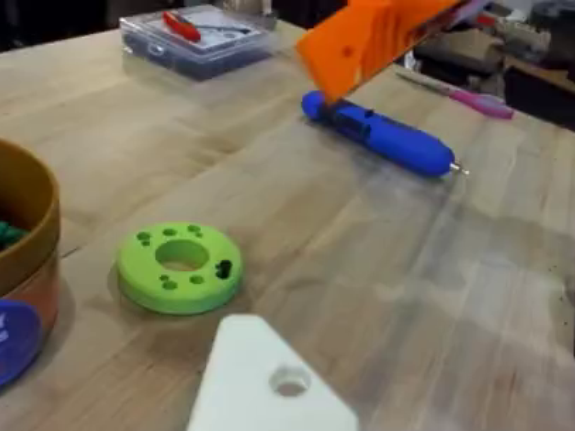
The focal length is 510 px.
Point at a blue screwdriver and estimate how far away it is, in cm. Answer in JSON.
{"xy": [380, 130], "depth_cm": 61.3}
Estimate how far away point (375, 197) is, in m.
0.56
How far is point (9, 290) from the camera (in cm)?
24.5
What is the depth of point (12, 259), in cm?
23.7
